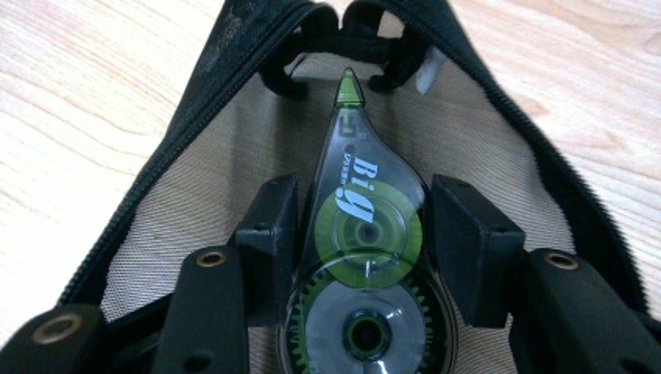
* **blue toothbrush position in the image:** No blue toothbrush in view
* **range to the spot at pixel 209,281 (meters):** 0.062
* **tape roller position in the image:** 362,257
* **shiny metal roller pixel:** Not in the image
